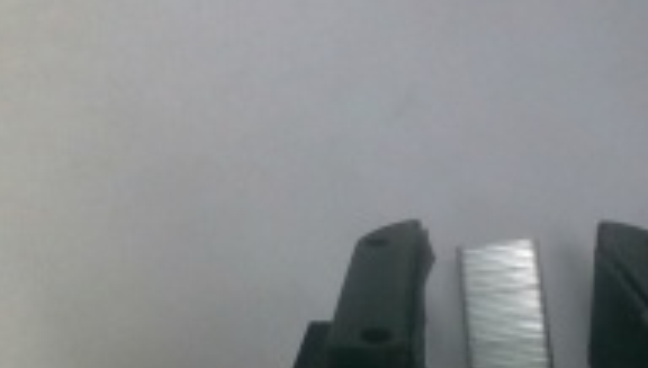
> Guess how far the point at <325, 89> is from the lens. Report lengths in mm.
around 133 millimetres
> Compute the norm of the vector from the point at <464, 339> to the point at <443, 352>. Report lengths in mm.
around 4 millimetres
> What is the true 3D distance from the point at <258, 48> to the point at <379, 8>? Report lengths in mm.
around 23 millimetres
